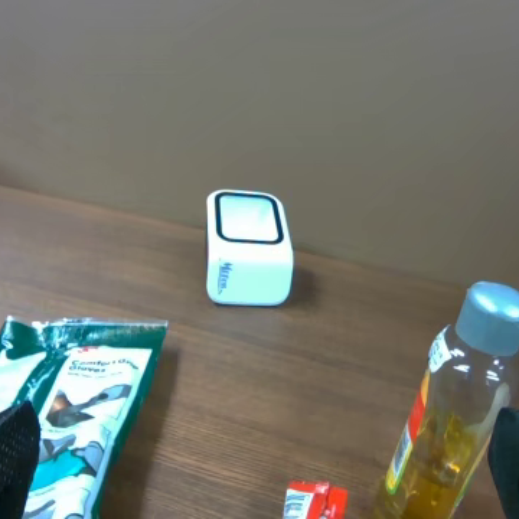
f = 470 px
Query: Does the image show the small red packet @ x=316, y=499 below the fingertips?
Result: yes
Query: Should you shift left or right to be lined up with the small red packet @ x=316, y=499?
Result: right
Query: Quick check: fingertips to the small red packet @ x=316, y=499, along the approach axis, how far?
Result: about 10.2 cm
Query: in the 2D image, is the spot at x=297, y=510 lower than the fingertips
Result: yes
